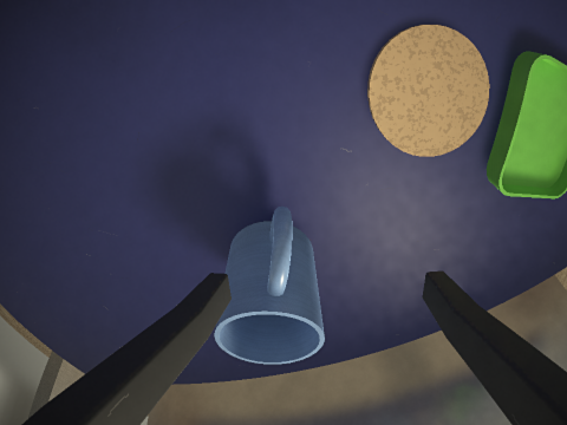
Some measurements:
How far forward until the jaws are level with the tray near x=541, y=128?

105 mm

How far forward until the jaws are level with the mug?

43 mm

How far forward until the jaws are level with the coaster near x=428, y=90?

84 mm

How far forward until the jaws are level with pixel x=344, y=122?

90 mm

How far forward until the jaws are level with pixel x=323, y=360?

203 mm

